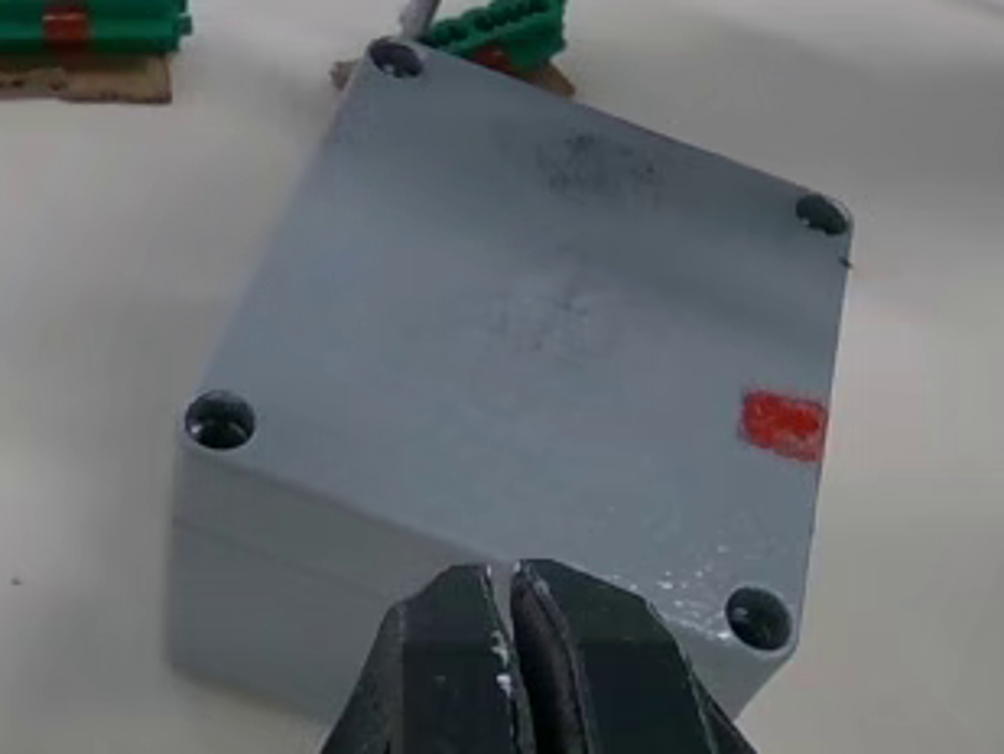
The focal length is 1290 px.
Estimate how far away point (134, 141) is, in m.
0.223
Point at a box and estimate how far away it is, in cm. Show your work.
Location: (514, 394)
Opposite edges: (224, 331), (814, 533)
Size in pixels = √((814 − 224)² + (533 − 331)²) = 624 px
Actual size ≈ 6.8 cm
Distance = focal length × actual size ÷ size in pixels = 1290 × 6.8 ÷ 624 = 14.1 cm
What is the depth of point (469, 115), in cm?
16.1
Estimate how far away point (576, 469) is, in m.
0.139
